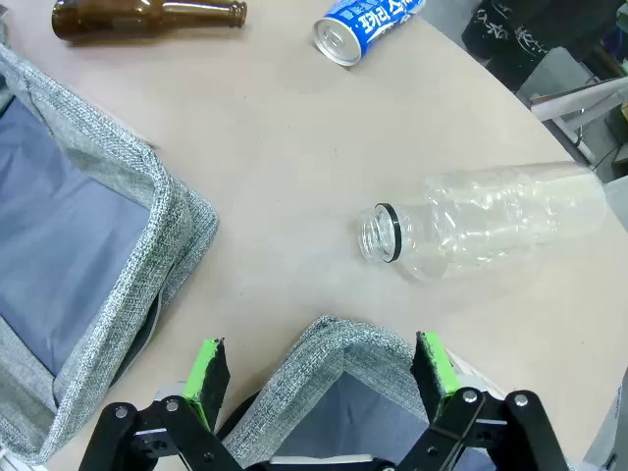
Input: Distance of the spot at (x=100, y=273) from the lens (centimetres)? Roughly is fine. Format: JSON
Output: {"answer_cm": 23}
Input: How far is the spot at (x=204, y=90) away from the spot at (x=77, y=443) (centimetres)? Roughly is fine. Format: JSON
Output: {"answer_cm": 33}
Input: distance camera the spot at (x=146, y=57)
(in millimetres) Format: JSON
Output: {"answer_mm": 274}
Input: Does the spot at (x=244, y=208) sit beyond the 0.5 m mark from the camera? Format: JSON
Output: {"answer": false}
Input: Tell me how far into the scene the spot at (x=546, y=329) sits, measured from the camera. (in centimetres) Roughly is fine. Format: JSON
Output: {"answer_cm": 29}
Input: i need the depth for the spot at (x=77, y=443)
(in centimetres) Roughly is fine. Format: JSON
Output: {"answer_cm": 21}
